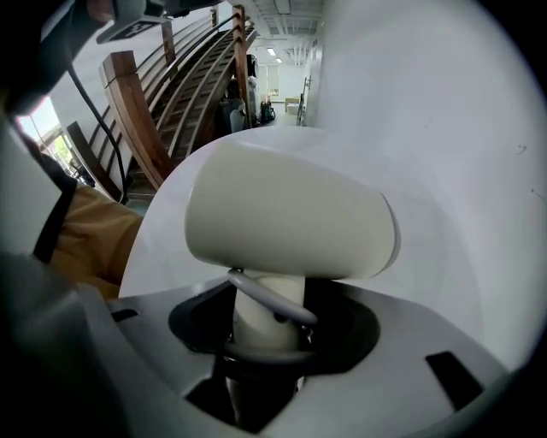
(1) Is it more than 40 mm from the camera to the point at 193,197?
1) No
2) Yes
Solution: 2)
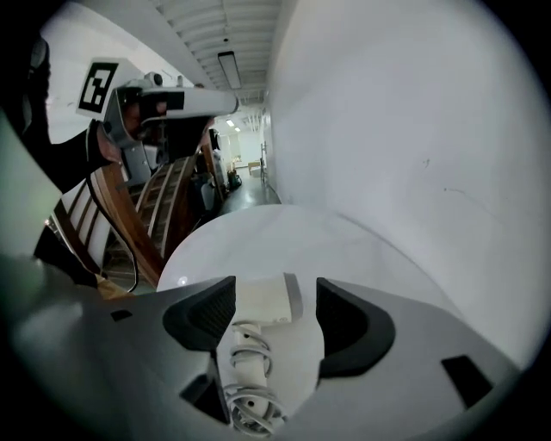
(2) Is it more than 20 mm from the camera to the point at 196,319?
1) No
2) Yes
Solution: 2)
